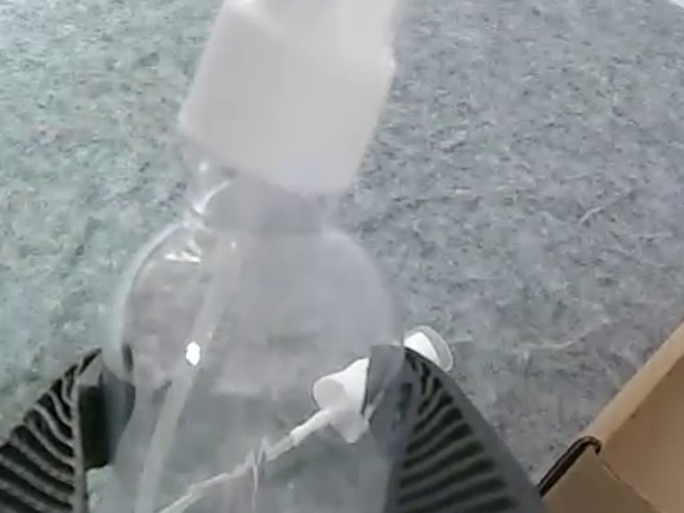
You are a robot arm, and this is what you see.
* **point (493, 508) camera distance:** 92mm
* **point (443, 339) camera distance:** 251mm
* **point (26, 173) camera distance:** 264mm
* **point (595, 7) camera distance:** 370mm
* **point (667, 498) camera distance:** 245mm
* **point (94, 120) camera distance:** 281mm
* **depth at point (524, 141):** 309mm
